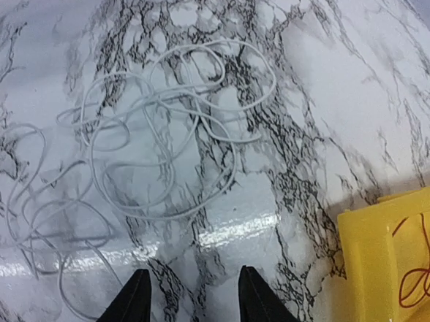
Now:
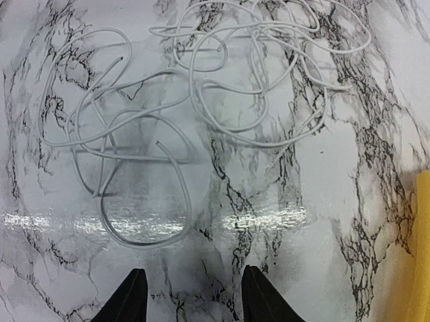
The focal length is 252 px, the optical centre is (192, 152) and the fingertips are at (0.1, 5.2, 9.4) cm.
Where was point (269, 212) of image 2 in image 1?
[189, 273]
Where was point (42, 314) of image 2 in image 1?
out of view
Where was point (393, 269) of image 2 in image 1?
[333, 297]
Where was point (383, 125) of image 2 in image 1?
[303, 164]
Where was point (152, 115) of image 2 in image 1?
[72, 202]
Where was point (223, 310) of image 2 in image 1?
out of view
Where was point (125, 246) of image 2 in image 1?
[75, 315]
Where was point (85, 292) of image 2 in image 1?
out of view
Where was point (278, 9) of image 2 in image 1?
[181, 64]
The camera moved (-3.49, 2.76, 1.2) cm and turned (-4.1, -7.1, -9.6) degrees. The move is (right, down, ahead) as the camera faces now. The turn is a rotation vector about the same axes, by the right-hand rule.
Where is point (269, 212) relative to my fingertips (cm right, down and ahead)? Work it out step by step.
Match in image 1: (189, 273)
Lens distortion: too large to triangulate
Depth by eye: about 12.2 cm
Right of the camera: about 3.9 cm
Down from the camera: about 3.0 cm
Offset = (right, down, depth) - fingertips = (3.9, 3.0, 12.2) - (0.1, 5.2, 9.4) = (3.8, -2.2, 2.8) cm
Would the fingertips close on that exact spot? no
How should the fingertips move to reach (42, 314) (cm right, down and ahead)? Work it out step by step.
Match in image 1: out of view, so can't triangulate
Depth by eye: about 11.3 cm
Right of the camera: about -9.2 cm
Down from the camera: about 9.9 cm
Offset = (right, down, depth) - fingertips = (-9.2, 9.9, 11.3) - (0.1, 5.2, 9.4) = (-9.3, 4.7, 1.9) cm
Would the fingertips close on that exact spot? no
